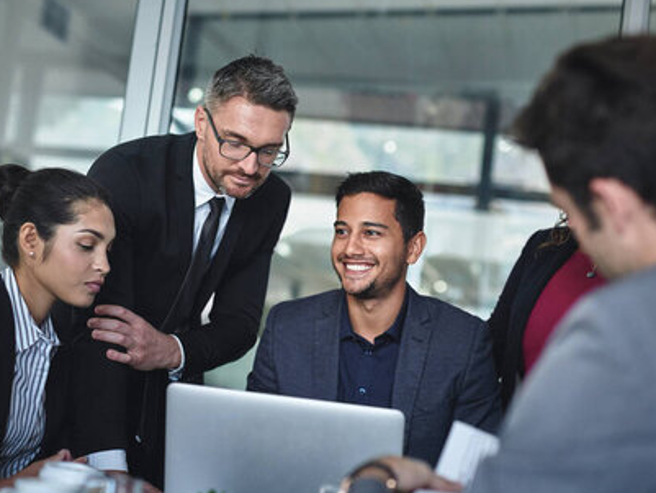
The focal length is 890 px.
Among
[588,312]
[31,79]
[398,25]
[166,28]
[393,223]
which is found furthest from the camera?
[398,25]

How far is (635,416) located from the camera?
3.49 ft

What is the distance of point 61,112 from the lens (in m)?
4.72

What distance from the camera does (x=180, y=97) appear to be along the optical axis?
383 centimetres

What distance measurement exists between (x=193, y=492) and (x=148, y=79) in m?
2.32

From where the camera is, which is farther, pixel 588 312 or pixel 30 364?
pixel 30 364

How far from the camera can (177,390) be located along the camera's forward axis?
5.75 feet

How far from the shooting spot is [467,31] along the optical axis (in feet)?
20.2

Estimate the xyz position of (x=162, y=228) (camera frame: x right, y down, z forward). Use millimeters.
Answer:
(-522, -57, 2824)

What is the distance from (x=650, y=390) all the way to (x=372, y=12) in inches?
213

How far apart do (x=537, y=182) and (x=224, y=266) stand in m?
3.65

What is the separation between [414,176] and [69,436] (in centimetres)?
418

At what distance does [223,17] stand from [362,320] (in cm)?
302

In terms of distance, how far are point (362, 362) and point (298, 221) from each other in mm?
3186

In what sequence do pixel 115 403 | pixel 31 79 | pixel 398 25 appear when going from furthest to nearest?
pixel 398 25
pixel 31 79
pixel 115 403

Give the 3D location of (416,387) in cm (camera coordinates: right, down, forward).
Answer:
(26, 41, 261)

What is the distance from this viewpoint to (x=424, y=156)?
21.2ft

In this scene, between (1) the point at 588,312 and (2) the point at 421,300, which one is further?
(2) the point at 421,300

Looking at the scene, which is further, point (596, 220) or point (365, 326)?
point (365, 326)

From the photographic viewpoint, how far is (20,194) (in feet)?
8.89

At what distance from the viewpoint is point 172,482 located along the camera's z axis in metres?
1.77

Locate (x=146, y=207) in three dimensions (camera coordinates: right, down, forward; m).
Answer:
(-0.58, -0.12, 2.83)

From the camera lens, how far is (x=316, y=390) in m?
2.64
